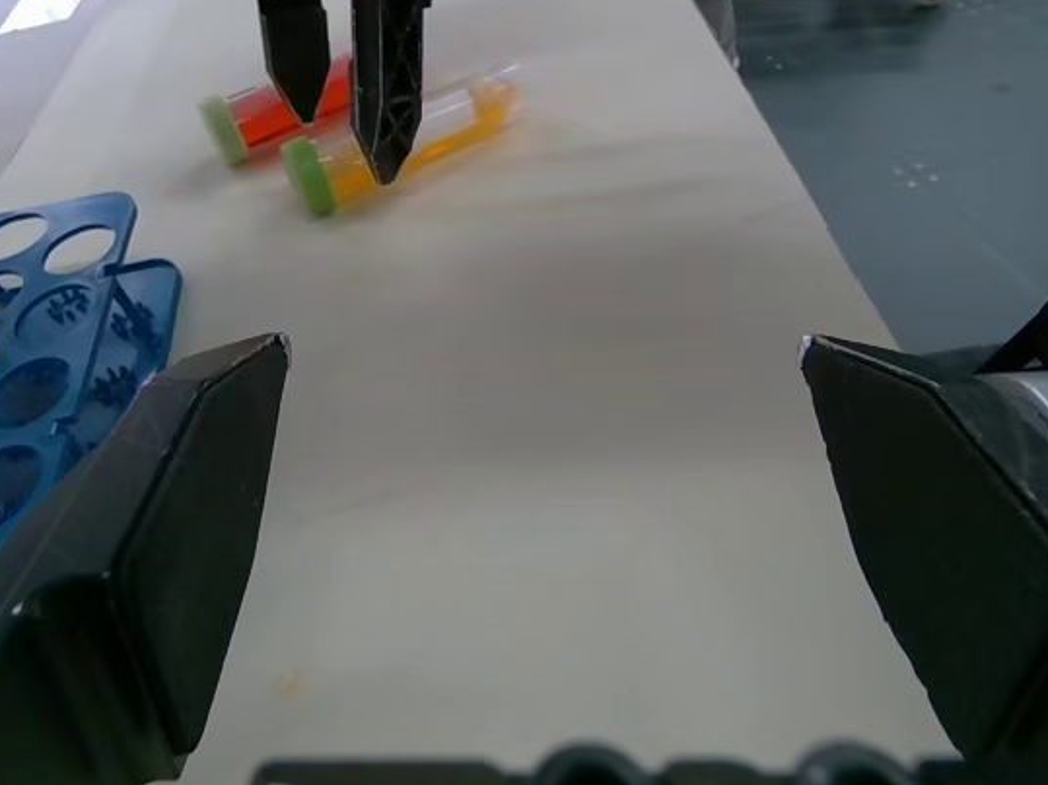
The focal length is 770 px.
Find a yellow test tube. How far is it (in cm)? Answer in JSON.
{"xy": [465, 115], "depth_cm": 35.4}
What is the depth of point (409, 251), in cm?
32.3
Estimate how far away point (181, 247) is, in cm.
35.4
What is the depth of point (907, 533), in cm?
7.9
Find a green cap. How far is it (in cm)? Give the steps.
Pixel: (300, 154)
Edges: (293, 139), (323, 217)
Apparent size = sqrt((323 - 293)**2 + (217 - 139)**2) = 84 px
True size ~ 3.6 cm
Depth = focal length * true size / apparent size = 770 * 3.6 / 84 = 33.0 cm
